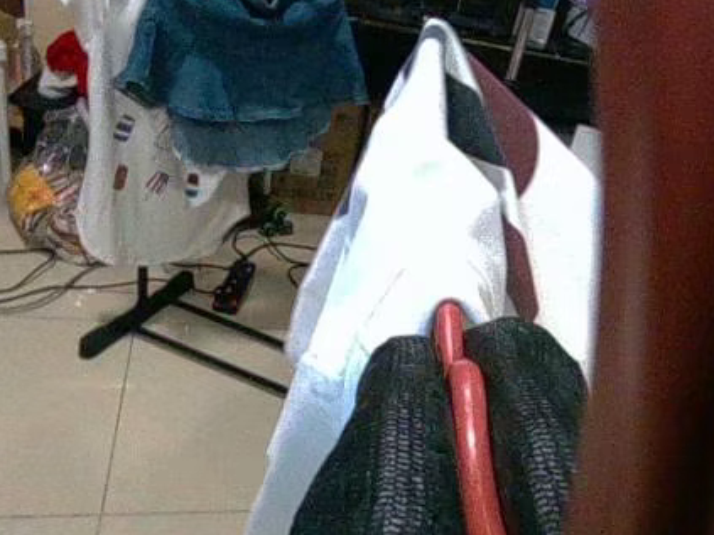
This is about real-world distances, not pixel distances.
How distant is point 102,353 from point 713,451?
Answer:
147.2 centimetres.
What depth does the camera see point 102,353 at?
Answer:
141.7 centimetres.
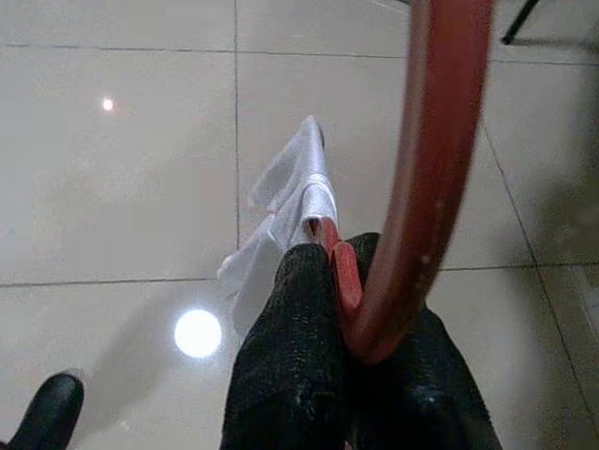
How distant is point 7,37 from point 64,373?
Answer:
74.7 centimetres.
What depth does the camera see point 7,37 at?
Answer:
92.4 centimetres.
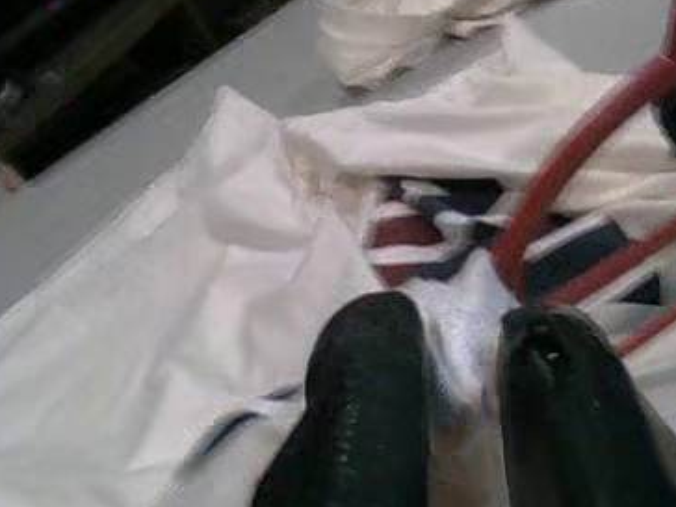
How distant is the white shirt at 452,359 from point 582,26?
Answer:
37.5 centimetres.
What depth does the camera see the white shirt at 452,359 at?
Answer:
9.6 centimetres.
